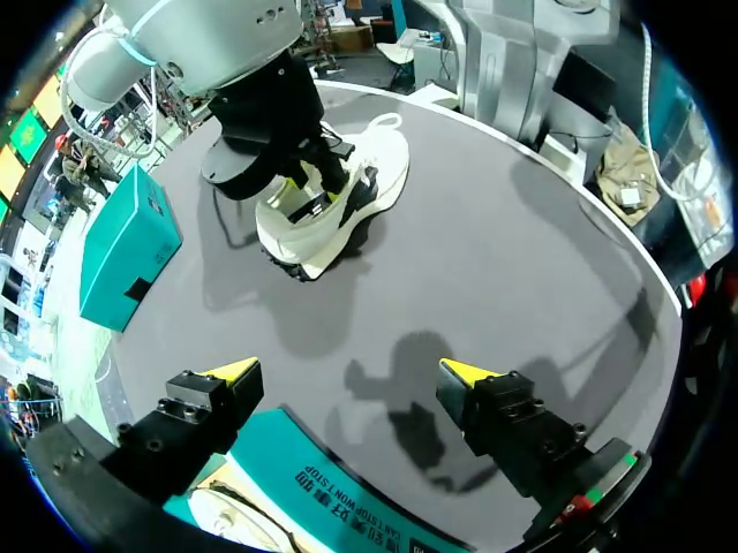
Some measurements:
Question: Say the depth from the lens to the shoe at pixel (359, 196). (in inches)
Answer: 12.4 inches.

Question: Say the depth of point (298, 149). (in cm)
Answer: 18.3 centimeters.

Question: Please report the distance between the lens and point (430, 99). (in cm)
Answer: 84.6 centimeters.

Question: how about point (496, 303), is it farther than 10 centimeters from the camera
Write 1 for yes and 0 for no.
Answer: 1

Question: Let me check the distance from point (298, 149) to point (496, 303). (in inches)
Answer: 11.3 inches.

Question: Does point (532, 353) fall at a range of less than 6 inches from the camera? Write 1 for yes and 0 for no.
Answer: 0

